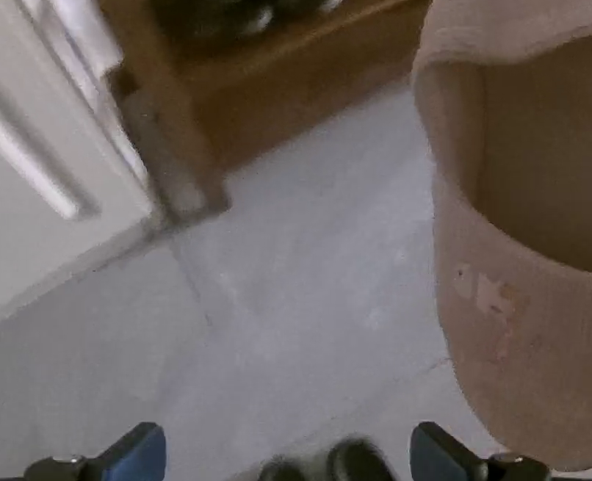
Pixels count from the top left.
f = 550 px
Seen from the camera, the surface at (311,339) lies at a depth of 79.3 cm.
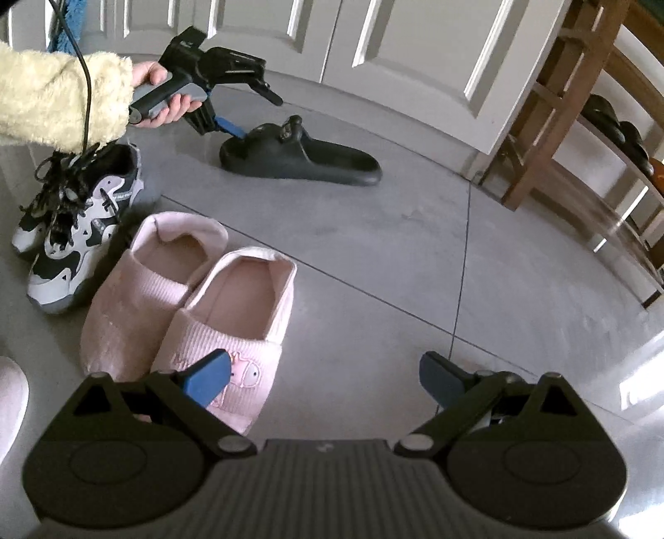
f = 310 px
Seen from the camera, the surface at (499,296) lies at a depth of 43.3 cm.
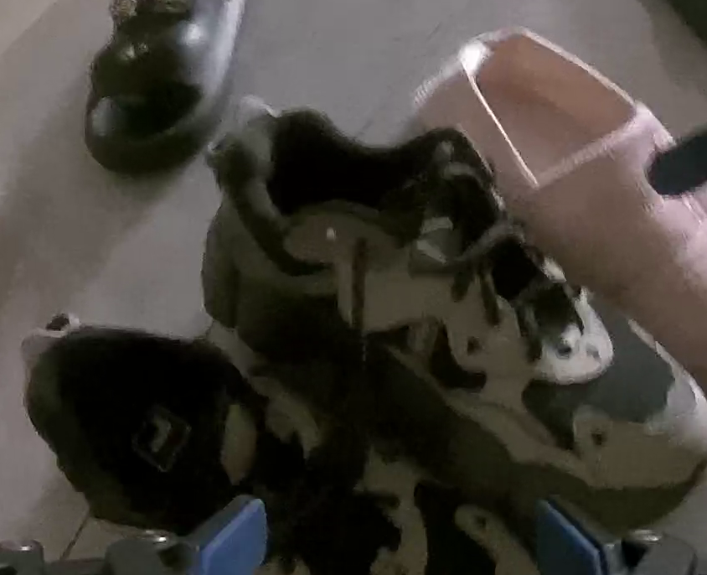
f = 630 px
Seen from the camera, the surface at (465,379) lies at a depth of 20.2 cm.
